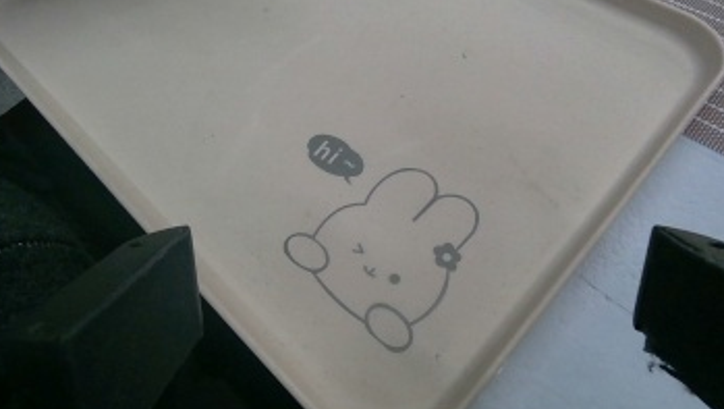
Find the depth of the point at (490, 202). Seen from the camera, the point at (490, 202) lies at a depth of 198 mm.
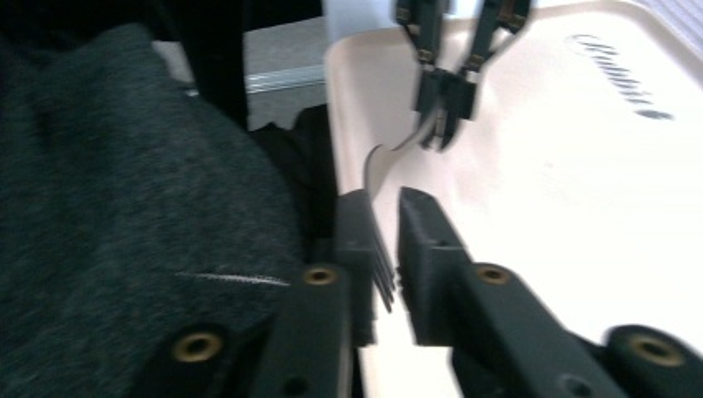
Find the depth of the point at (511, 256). Seen from the camera, the point at (511, 256) lies at a depth of 198 mm.
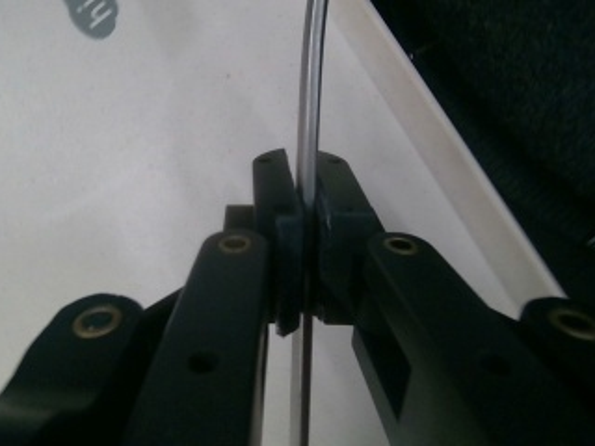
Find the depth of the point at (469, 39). Seen from the camera, the point at (469, 39) lies at a depth of 151 mm.
